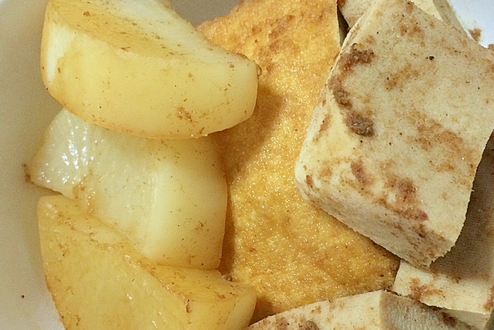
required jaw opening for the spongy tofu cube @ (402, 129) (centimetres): 3.4
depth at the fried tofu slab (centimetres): 19.7
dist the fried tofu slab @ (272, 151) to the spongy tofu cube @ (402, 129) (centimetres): 3.5
